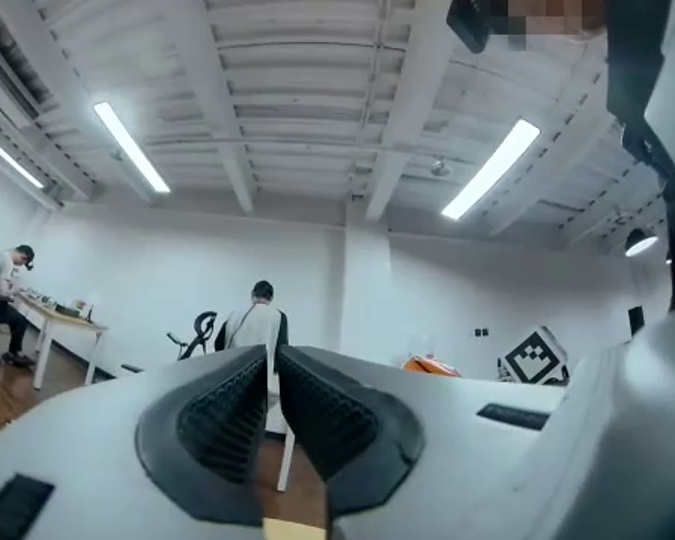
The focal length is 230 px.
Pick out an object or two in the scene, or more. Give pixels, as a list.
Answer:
- bag [432, 366]

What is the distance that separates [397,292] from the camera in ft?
8.51

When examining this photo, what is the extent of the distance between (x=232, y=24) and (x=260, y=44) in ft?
0.80

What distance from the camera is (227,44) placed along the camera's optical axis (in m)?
0.96

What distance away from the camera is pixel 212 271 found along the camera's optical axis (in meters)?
2.40

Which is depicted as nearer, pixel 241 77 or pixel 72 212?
pixel 241 77

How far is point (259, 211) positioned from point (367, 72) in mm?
1991

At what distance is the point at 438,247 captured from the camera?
9.203 feet

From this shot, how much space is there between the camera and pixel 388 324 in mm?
2361

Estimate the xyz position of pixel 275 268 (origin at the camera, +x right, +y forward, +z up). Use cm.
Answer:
(-69.6, 253.9, 0.6)

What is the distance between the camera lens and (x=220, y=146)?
1.59m

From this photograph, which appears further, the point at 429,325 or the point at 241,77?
the point at 429,325

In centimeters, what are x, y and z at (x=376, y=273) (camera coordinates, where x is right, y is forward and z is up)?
(41.5, 248.6, -3.5)

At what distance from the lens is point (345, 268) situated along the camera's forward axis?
96.56 inches

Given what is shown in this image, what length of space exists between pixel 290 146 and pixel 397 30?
1336 millimetres

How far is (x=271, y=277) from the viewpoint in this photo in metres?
2.50

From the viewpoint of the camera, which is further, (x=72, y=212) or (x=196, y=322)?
(x=72, y=212)

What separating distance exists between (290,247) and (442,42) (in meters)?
2.33
